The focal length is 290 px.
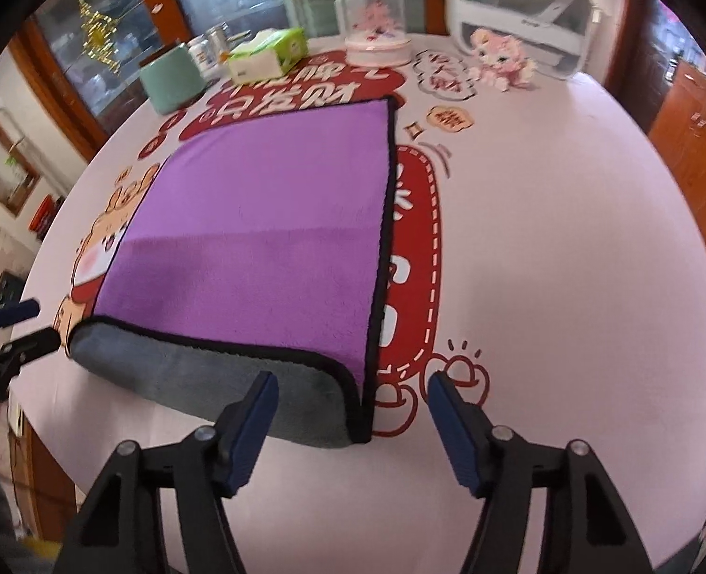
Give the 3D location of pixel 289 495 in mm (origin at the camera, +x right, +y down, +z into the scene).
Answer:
(-39, 124, 137)

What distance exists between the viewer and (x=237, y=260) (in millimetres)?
207

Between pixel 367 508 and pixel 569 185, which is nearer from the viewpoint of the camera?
pixel 367 508

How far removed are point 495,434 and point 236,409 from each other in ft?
0.279

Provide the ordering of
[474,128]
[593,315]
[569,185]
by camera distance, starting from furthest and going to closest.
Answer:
[474,128] > [569,185] > [593,315]

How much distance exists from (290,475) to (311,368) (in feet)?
0.229

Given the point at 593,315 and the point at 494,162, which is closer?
the point at 593,315

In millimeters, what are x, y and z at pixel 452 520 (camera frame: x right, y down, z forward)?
(58, 135, 119)

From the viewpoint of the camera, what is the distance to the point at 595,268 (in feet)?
0.566

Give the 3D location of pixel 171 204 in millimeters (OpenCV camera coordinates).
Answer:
(-193, -89, 253)

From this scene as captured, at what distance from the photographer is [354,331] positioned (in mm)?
174

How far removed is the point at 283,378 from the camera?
0.500 feet

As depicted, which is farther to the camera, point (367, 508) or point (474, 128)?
point (474, 128)

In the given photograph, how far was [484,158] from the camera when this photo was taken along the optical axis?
0.232m

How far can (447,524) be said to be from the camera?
11.8 centimetres

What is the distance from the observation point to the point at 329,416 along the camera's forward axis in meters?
0.135

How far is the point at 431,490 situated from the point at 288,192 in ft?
0.796

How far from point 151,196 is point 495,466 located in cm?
38.4

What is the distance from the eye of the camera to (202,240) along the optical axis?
0.222 meters

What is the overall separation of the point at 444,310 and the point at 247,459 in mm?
142

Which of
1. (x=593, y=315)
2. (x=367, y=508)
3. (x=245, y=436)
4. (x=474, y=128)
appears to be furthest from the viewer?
(x=474, y=128)

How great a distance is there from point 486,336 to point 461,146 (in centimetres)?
18.5

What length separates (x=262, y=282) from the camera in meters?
0.196
